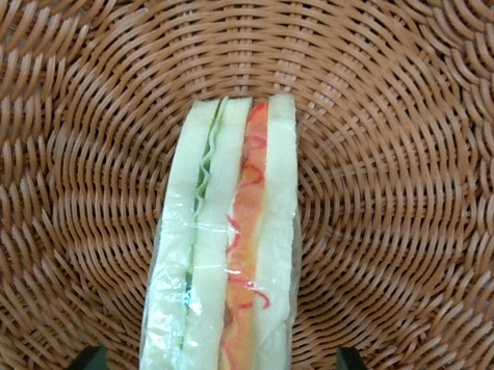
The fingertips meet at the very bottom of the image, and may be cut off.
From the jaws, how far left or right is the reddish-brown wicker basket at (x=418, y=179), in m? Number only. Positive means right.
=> 0.091
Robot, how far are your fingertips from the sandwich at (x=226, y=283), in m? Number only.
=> 0.042
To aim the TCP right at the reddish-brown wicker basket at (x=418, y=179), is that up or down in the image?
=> up
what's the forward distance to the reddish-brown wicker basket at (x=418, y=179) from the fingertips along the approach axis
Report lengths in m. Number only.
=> 0.040
